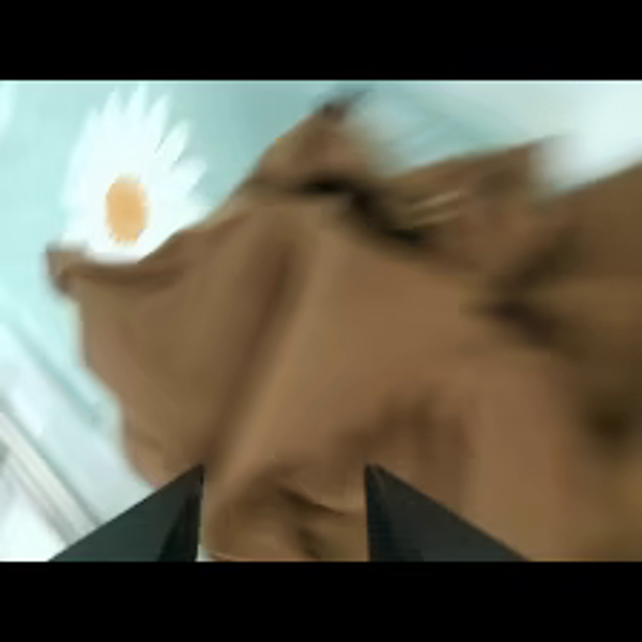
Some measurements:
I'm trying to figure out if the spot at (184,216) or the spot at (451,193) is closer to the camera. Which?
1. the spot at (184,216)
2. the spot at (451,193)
2
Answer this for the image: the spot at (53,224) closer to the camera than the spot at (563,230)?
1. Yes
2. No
2
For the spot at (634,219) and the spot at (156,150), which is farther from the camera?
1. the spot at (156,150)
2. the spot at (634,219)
1
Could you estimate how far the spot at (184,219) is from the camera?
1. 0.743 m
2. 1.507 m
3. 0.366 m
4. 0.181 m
3
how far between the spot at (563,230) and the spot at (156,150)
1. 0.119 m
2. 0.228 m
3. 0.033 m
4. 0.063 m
2
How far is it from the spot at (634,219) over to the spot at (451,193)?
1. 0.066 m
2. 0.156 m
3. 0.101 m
1
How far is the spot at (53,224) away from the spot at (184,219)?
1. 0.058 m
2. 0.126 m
2
